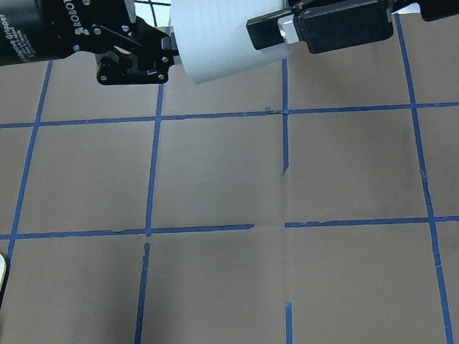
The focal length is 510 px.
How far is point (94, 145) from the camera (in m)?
0.980
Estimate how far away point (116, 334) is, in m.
0.824
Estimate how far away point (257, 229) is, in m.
0.883
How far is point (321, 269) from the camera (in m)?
0.845
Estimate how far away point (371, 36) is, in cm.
33.8
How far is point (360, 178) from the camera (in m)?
0.914
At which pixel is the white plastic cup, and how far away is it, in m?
(211, 32), 0.387 m
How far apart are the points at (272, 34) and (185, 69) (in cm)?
7.9
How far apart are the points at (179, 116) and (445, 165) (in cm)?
50.3
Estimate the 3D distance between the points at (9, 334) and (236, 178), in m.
0.456
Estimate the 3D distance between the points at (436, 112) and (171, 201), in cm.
51.7
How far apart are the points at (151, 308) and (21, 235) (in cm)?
28.1
